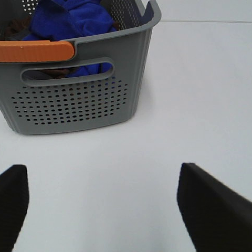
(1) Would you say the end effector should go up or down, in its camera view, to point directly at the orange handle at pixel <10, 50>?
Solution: Up
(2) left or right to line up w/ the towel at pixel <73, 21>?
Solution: Left
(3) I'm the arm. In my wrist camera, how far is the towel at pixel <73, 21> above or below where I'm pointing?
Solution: Up 6.2 cm
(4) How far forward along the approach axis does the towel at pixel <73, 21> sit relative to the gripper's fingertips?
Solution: Approx. 39.6 cm
